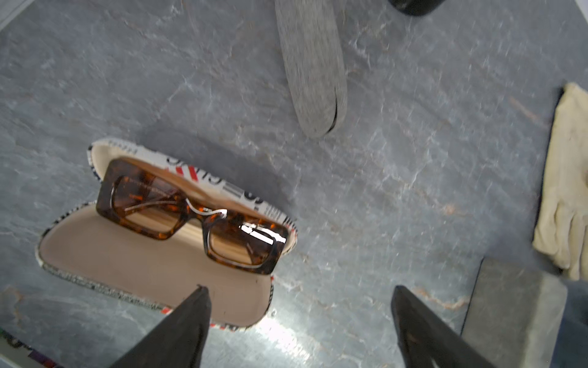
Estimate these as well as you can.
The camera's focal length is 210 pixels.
What's the distance from my viewpoint to the surface at (314, 337)? A rough figure will do.
Approx. 217 mm.

Is the surface at (207, 65) nearer the camera than the surface at (482, 243) is?
Yes.

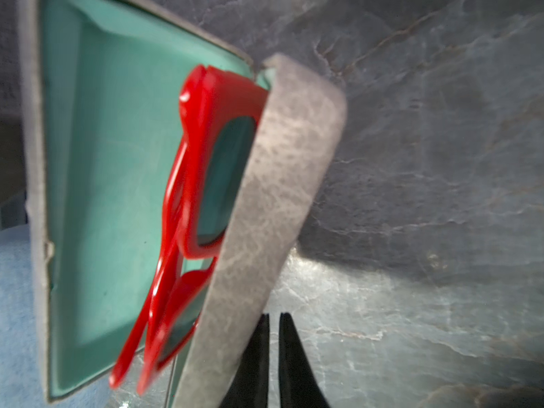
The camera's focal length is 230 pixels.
What's the distance from my viewpoint to the surface at (76, 167)? A rough figure will do.
Approx. 65 mm.

Is the surface at (484, 215) nearer the camera than the surface at (89, 135) is?
No.

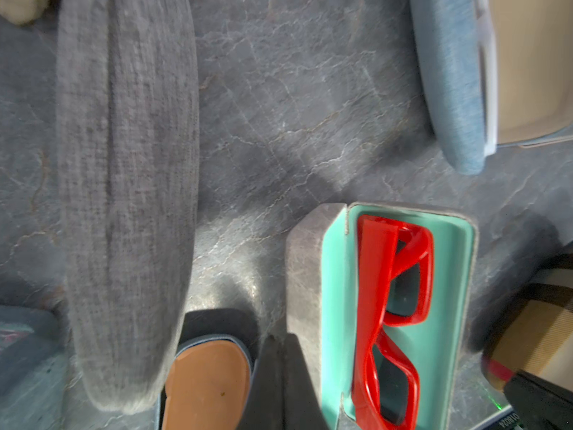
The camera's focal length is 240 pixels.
What's the distance from my viewpoint to the surface at (552, 257)? A rough figure will do.
Approx. 237 mm.

Is the surface at (492, 283) nearer the camera than the surface at (260, 77) is?
No.

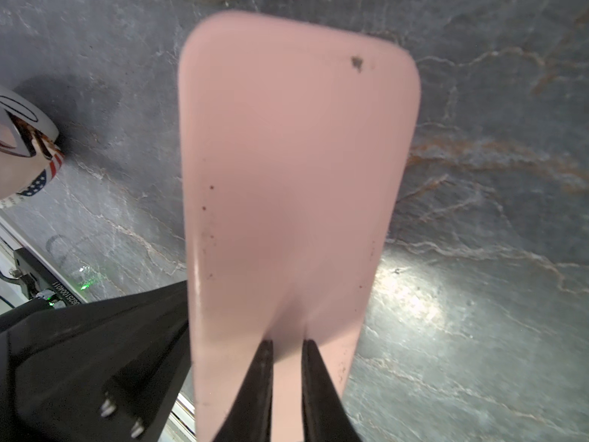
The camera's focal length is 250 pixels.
What's the distance from my viewpoint to the surface at (115, 119)? A rough figure will do.
Approx. 163 mm.

Is the surface at (147, 163) nearer the camera than the surface at (356, 12) is?
No.

